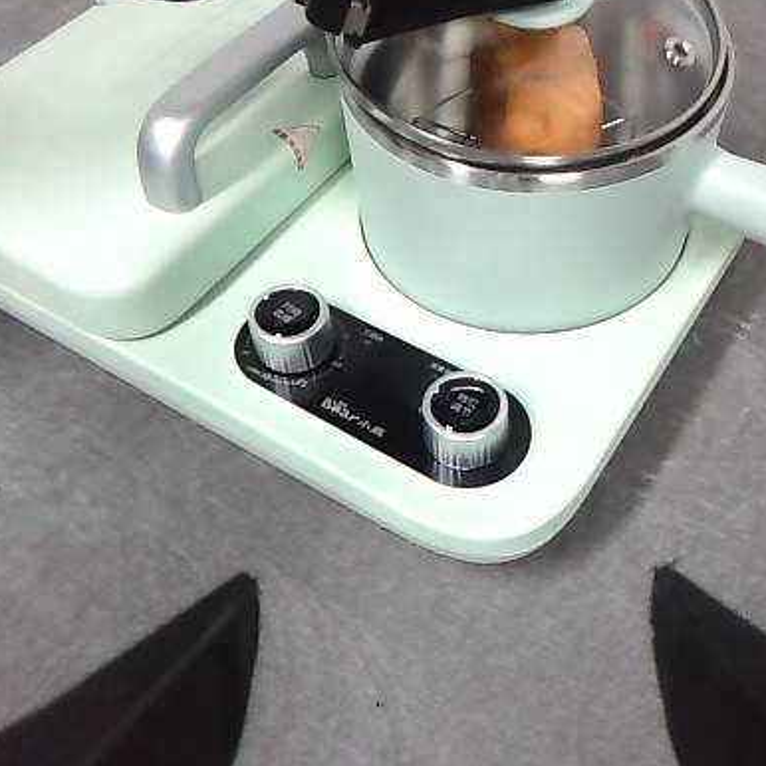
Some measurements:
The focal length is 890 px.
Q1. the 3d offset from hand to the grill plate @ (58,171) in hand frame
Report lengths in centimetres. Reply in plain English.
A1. Estimate: 17.3cm to the left, 1.7cm up and 29.9cm forward.

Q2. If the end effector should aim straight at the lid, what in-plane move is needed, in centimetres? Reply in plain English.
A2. 8.6cm to the right and 7.4cm up.

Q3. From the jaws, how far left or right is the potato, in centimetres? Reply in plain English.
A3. 3.3cm to the right.

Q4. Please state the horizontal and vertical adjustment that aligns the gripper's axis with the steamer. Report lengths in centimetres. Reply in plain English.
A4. I'd say 2.7cm to the right and 1.3cm up.

